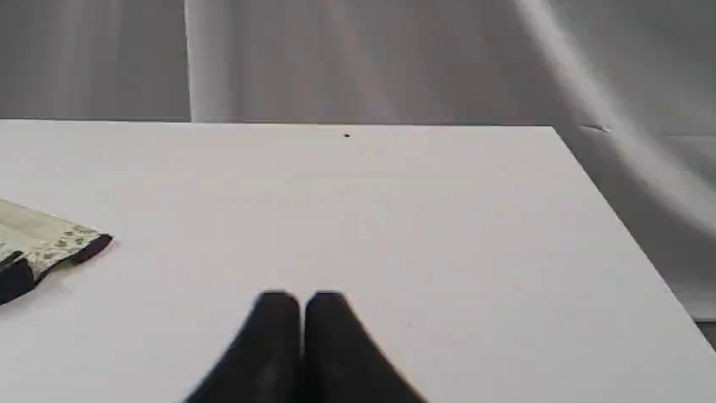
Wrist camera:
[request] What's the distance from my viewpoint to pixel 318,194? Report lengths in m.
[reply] Its depth is about 0.579 m.
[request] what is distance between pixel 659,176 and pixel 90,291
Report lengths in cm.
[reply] Around 138.4 cm.
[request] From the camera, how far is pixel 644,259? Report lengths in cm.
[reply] Depth: 52.6 cm.
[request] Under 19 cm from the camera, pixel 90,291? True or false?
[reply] false
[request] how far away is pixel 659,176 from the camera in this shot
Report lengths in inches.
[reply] Around 63.3 in.
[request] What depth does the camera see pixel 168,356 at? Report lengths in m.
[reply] About 0.415 m.
